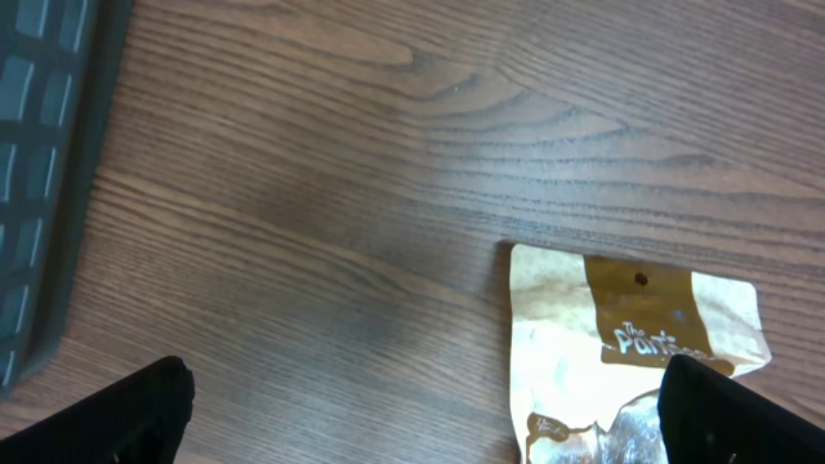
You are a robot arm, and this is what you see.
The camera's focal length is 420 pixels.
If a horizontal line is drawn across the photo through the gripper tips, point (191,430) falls below it.
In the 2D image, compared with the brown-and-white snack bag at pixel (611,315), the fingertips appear lower.
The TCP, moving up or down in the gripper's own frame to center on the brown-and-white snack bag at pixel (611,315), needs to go 7.5 cm down.
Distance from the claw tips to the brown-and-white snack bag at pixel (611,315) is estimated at 18.4 cm.
